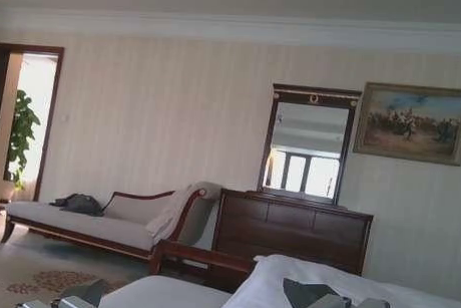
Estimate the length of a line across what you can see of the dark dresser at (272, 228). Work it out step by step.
Real size ≈ 114.8 cm
Opposite edges: (217, 219), (367, 244)
Apparent size = √((367 - 217)² + (244 - 219)²) = 152 px
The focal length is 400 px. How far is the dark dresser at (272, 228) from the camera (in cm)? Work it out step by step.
Depth = focal length × real size / apparent size = 400 × 114.8 / 152 = 302.1 cm
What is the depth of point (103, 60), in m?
4.217
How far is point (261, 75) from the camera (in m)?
3.694
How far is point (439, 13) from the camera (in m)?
3.036
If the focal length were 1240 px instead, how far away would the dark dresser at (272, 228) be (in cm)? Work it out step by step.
Depth = focal length × real size / apparent size = 1240 × 114.8 / 152 = 936.5 cm
